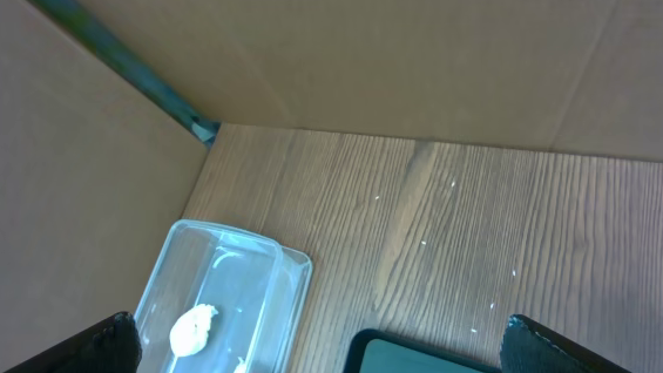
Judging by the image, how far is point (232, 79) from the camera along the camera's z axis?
0.574 m

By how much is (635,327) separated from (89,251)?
26.97 inches

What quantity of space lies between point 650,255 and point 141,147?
2.276 ft

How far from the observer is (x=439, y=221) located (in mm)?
527

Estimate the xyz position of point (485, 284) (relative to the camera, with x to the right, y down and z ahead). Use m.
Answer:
(0.191, 0.122, 0.476)

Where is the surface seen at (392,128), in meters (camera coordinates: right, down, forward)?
(0.091, -0.087, 0.578)

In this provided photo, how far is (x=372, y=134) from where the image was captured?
0.618 metres

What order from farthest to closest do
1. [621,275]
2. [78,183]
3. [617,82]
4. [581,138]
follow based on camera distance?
[78,183]
[581,138]
[621,275]
[617,82]

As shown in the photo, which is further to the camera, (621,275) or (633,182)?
(633,182)

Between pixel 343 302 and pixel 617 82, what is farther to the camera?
pixel 343 302

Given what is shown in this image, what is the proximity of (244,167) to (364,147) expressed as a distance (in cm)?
22.0

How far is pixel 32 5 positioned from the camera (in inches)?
17.15

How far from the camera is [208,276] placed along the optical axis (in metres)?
0.603

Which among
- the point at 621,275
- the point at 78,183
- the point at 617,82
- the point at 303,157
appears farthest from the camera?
the point at 303,157

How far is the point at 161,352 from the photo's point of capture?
0.546 meters

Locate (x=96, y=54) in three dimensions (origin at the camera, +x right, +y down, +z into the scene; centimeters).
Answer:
(-33.6, -18.9, 53.2)

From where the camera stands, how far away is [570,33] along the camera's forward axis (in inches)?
13.12

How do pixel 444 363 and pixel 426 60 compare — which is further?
pixel 444 363

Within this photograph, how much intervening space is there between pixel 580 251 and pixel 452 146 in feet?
0.694

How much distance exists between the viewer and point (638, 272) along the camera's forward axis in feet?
1.414

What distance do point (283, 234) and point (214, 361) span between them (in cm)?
21.2

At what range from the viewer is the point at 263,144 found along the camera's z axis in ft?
2.262

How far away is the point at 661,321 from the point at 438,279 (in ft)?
0.748
